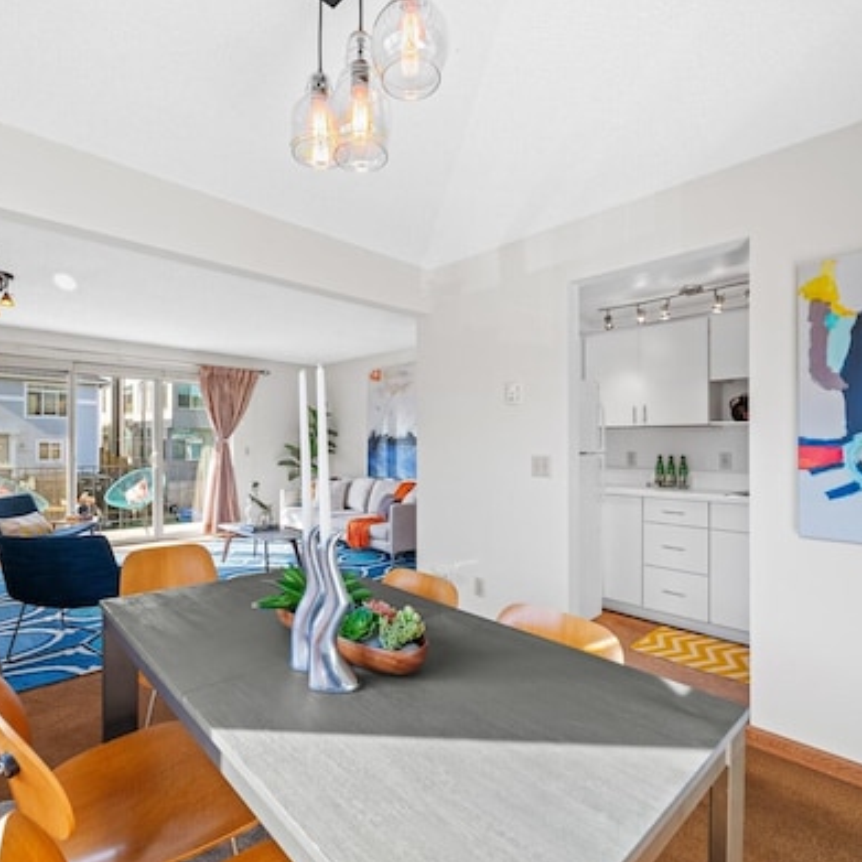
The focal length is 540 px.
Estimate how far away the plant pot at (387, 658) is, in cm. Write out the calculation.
Opposite edges: (338, 652), (426, 656)
Actual size: about 19.3 cm
Size in the image = sqrt((426 - 338)^2 + (656 - 652)^2) = 88 px
Distance from the camera = focal length * actual size / size in the image = 540 * 19.3 / 88 = 118.4 cm
